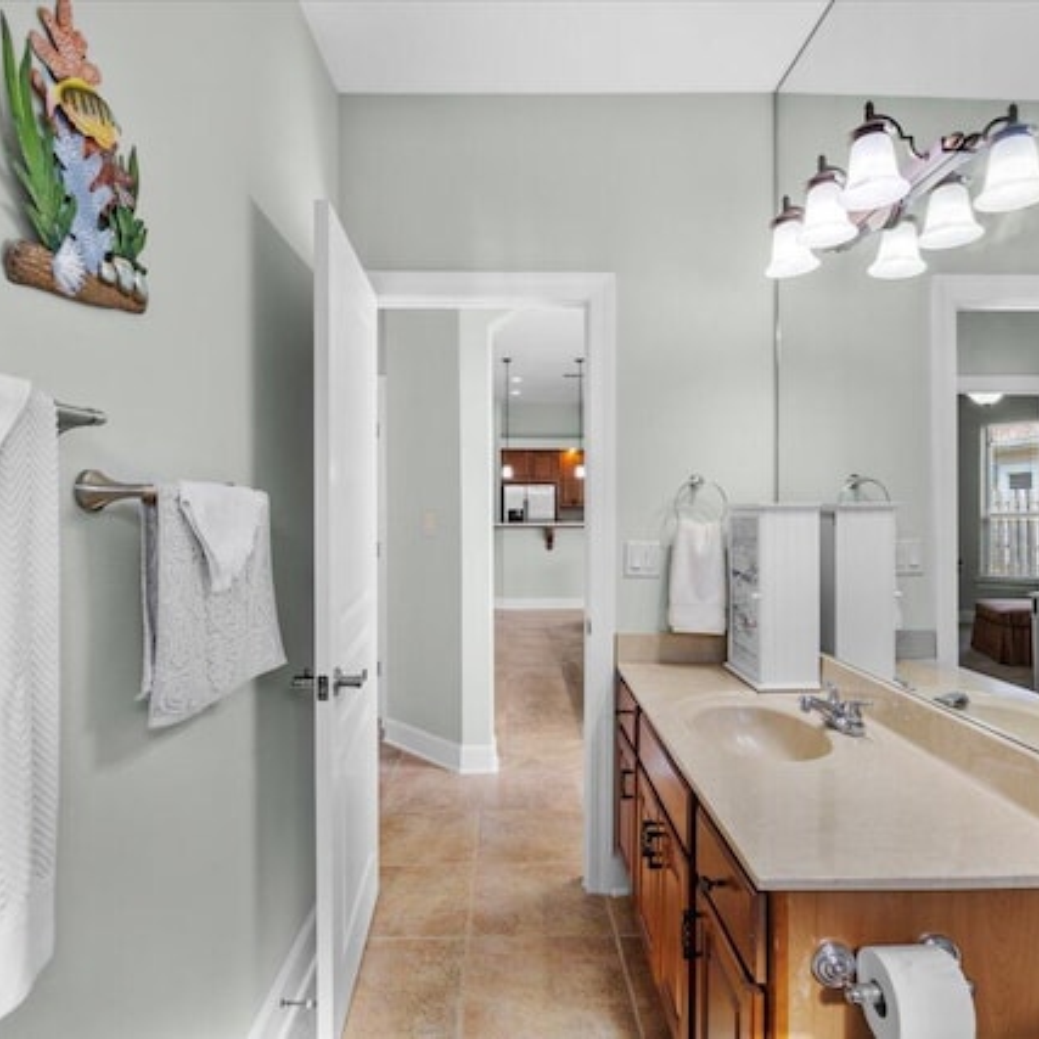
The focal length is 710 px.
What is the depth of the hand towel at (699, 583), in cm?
231.1
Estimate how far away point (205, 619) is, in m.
1.142
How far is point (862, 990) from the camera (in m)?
1.032
